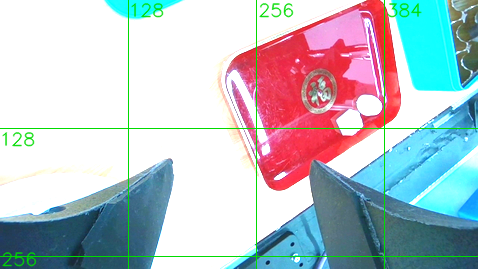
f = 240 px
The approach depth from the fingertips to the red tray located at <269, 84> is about 14.0 centimetres.
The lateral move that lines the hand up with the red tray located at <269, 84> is 3.0 centimetres right.
